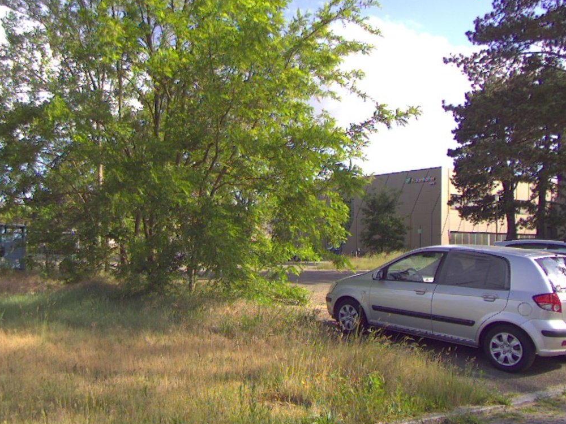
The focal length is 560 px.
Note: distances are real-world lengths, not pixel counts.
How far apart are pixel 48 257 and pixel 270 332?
388 inches

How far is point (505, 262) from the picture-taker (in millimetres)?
7630

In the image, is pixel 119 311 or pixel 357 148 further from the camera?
pixel 357 148

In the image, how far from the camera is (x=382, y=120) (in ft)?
37.9

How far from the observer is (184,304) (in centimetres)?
955

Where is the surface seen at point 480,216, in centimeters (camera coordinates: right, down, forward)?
(1684, 51, 5260)

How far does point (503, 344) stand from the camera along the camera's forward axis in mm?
7419

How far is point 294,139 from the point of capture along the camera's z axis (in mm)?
9084

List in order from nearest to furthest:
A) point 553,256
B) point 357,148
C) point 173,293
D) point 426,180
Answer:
1. point 553,256
2. point 173,293
3. point 357,148
4. point 426,180

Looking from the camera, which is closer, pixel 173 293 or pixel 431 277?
pixel 431 277

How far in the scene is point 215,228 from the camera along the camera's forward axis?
8.59 m

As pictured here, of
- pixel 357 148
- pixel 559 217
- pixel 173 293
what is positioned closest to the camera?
pixel 173 293

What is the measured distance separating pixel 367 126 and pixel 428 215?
57357 mm

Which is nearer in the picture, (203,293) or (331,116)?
(203,293)

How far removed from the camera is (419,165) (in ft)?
223

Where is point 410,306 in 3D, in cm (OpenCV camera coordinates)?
(176, 130, 829)

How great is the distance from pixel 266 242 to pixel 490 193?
43.5 meters

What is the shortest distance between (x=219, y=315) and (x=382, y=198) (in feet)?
157

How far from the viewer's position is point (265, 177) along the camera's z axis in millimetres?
10697

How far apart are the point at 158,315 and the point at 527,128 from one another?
22.2 m

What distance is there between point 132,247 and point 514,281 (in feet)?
20.6

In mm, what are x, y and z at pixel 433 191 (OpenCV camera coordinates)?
(16401, -2083, 66447)

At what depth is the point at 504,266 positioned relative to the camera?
760 centimetres
